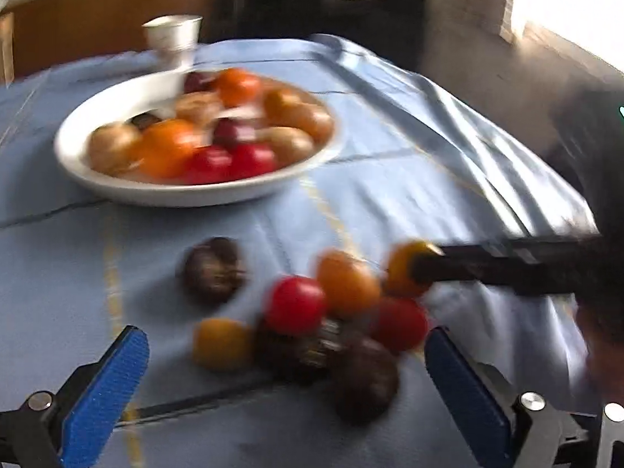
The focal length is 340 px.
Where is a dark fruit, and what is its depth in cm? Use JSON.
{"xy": [211, 273], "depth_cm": 18.0}
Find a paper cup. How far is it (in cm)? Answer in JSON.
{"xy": [171, 35], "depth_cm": 41.6}
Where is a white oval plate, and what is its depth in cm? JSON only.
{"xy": [146, 93], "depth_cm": 34.6}
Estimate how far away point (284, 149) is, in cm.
25.4
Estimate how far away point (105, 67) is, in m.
0.471
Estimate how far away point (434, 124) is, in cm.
42.3
